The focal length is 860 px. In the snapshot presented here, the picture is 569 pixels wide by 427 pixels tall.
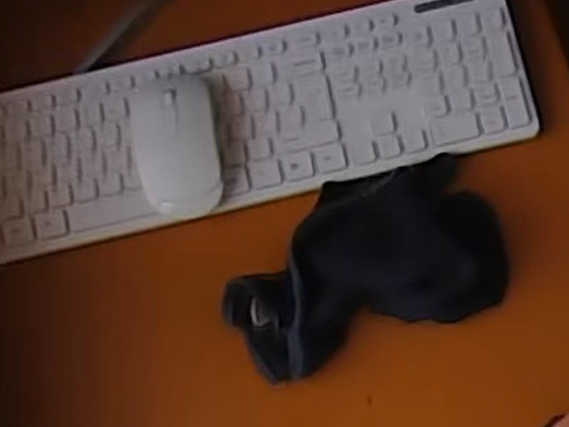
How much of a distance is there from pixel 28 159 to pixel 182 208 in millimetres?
126

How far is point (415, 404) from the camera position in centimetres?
62.3

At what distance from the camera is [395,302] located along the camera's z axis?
1.939 feet

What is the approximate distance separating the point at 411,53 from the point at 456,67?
37mm

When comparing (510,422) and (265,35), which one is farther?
(265,35)

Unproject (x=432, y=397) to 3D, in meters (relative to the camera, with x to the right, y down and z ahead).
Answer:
(0.108, 0.134, 0.620)

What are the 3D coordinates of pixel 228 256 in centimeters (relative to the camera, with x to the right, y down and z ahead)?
(-4.1, 3.3, 66.7)

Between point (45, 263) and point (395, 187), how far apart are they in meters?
0.269

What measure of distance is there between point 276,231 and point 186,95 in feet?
0.385

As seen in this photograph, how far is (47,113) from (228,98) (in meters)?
0.140

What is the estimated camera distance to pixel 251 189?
2.168 ft

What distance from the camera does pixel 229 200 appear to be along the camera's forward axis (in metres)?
0.662

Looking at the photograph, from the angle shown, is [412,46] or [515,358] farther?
[412,46]

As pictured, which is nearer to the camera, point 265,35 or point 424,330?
point 424,330

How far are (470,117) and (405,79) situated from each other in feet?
0.189

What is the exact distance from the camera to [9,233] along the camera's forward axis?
68.4 cm

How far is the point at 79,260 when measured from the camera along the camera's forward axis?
684 millimetres

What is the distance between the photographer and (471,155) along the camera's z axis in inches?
25.22

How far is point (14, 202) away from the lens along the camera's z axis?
68.9 centimetres

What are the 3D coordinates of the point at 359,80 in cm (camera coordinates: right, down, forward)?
(5.8, -9.9, 66.9)

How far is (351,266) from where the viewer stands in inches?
23.31
